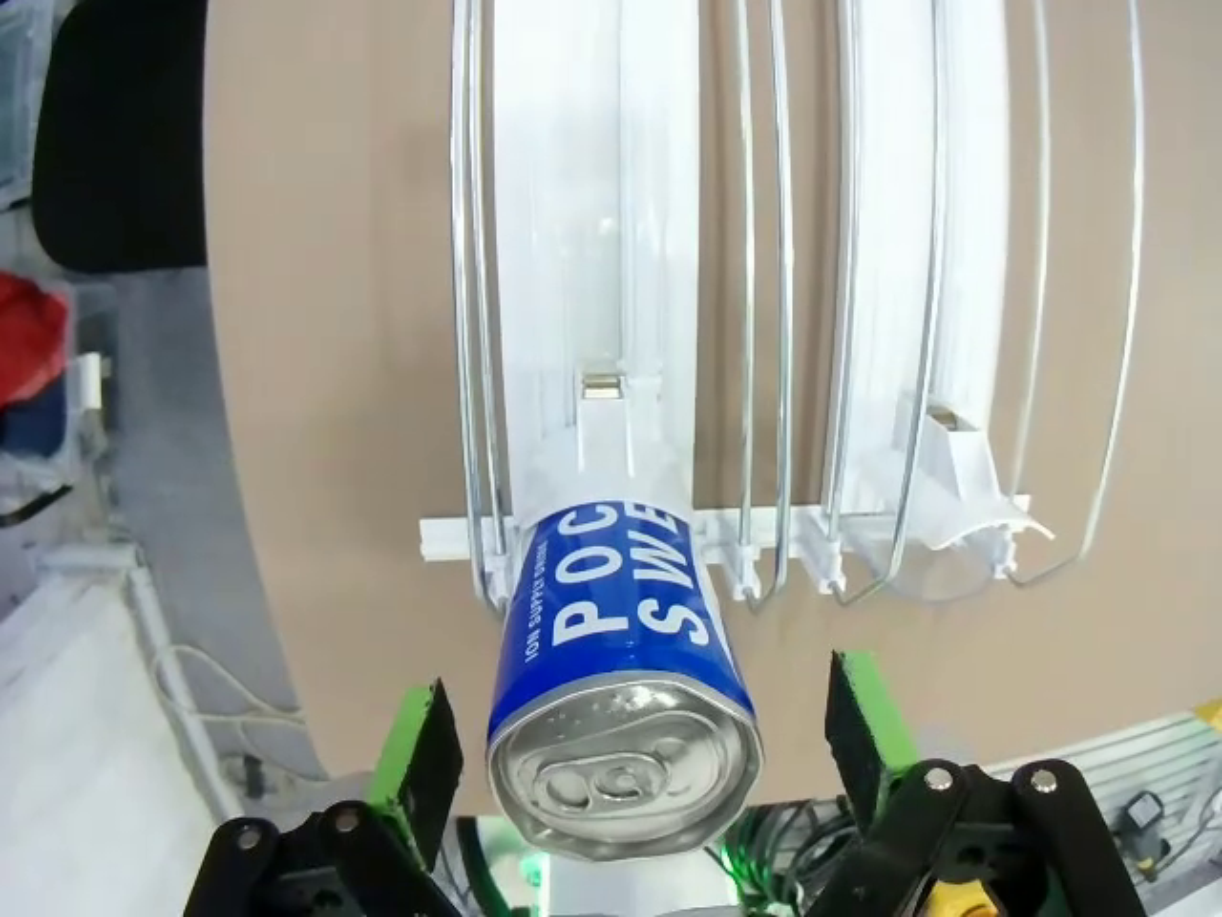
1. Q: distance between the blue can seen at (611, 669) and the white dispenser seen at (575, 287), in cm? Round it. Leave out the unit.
14
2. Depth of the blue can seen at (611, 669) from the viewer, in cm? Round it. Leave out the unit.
11
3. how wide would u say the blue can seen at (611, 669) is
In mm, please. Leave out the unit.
45
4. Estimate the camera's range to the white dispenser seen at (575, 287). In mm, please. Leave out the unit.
215
